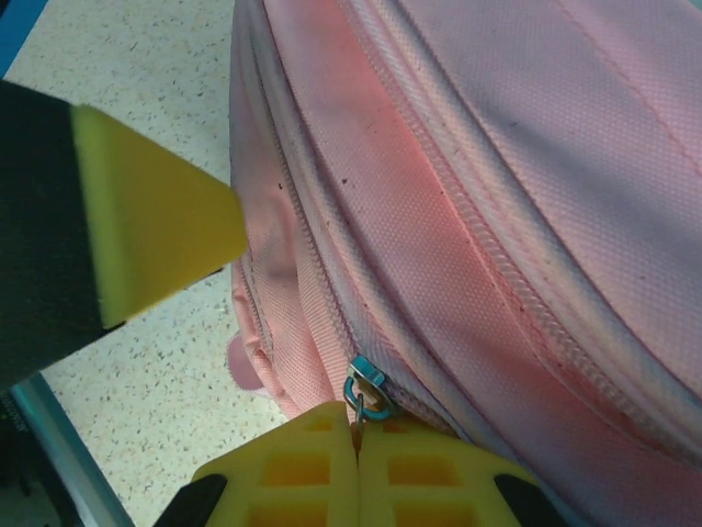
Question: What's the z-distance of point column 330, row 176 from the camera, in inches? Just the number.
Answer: 3.8

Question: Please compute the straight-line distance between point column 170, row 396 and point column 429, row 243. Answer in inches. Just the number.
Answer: 9.2

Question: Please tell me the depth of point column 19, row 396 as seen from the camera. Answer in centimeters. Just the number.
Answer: 31.1

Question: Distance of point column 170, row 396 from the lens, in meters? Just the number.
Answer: 0.264

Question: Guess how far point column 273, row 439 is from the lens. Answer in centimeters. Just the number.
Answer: 7.4

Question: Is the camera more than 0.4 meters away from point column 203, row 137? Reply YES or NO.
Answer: NO

